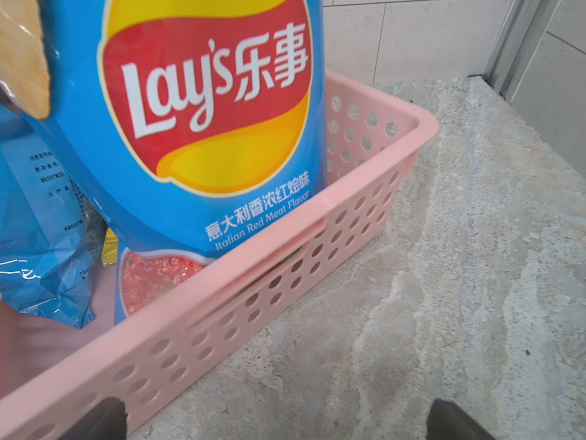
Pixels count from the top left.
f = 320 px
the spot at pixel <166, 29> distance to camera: 9.6 centimetres
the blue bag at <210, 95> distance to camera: 11.1 centimetres
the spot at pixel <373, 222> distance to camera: 20.8 centimetres
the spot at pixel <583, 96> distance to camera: 32.9 centimetres
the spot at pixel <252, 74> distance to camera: 11.7 centimetres
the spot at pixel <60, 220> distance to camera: 17.2 centimetres
